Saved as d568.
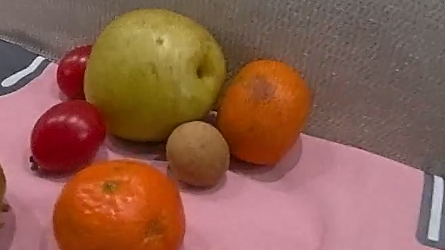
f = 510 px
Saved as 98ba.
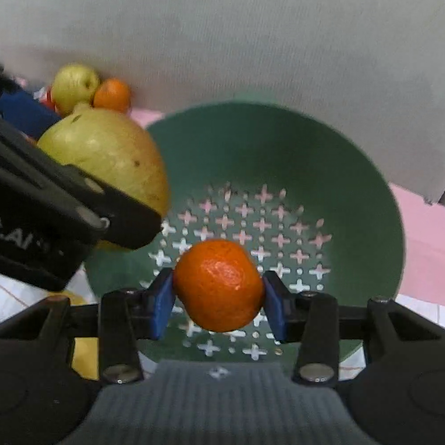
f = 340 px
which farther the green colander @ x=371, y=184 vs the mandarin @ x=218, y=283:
the green colander
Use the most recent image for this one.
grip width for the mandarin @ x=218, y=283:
3.2cm
